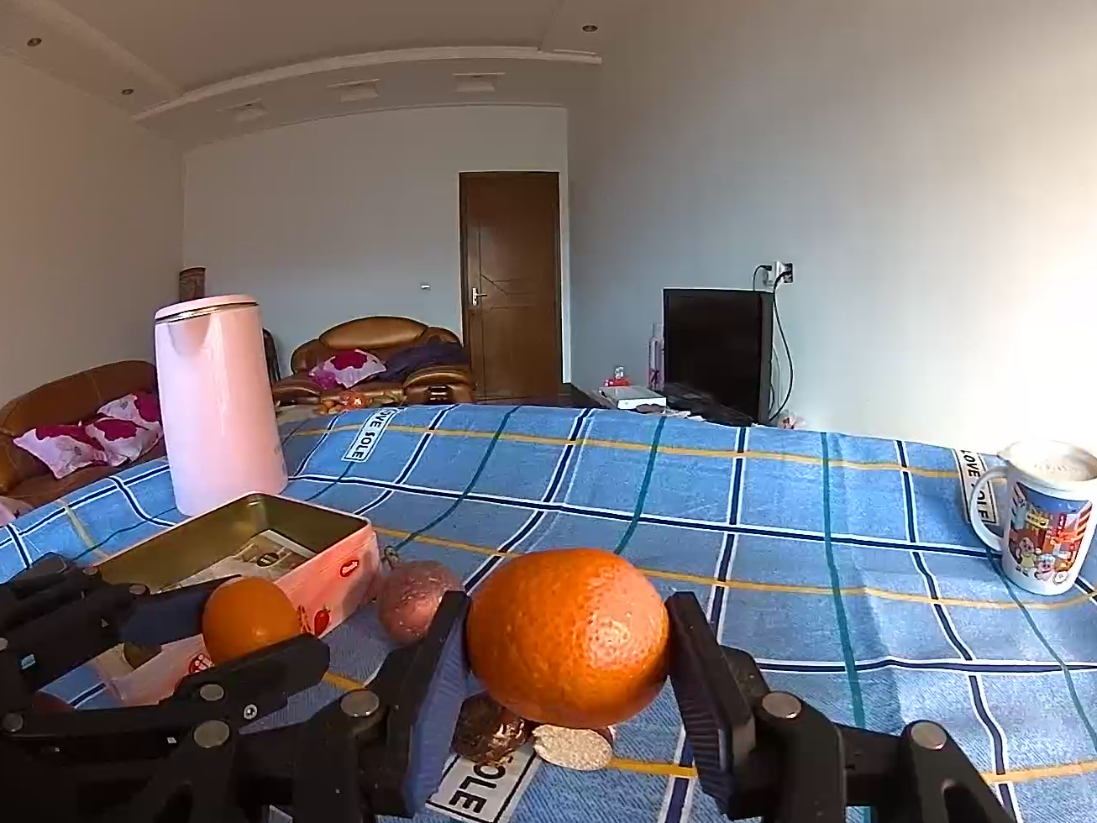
Question: Viewing this image upside down (turned, not mirrored), which side of the tall pink kettle is the small orange at pixel (566, 629) on, left or right?
Answer: left

Question: Moving your eyes upward from the bottom of the picture, which do you hit first: the small orange at pixel (566, 629) or the tall pink kettle?
Answer: the small orange

Question: Suppose the small orange at pixel (566, 629) were placed in the tall pink kettle's spot. Would it appear smaller in the camera image than it does now?
Answer: yes

Question: Trimming the image from the bottom edge upward, which of the tall pink kettle or the small orange at pixel (566, 629) stays visible longer?
Answer: the tall pink kettle

Question: Counting the small orange at pixel (566, 629) and the tall pink kettle, how many lie further right in the image than the tall pink kettle: none or one?
Answer: one

